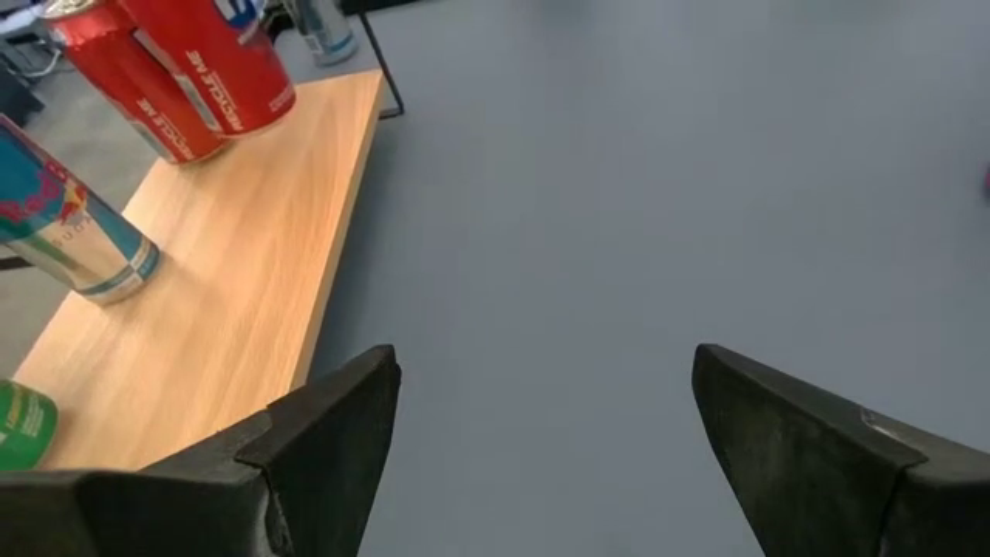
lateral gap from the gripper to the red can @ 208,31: 20.1 cm to the left
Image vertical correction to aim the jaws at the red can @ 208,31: up
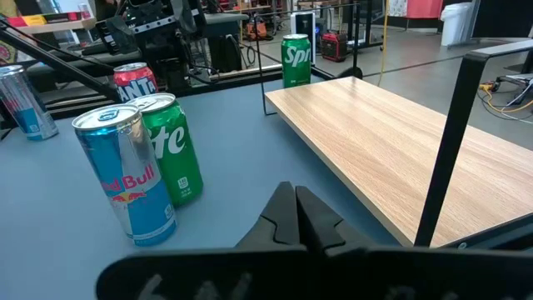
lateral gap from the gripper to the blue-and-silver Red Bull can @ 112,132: 14.0 cm to the left
